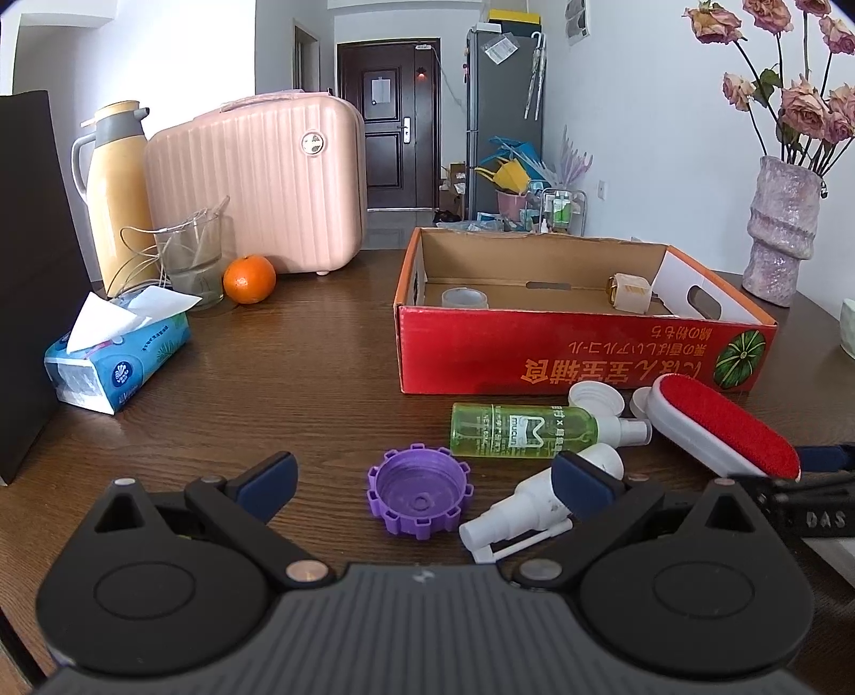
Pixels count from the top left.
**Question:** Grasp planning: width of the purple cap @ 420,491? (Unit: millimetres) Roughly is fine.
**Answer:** 53

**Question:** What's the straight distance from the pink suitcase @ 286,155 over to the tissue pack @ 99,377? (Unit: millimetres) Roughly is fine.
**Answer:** 323

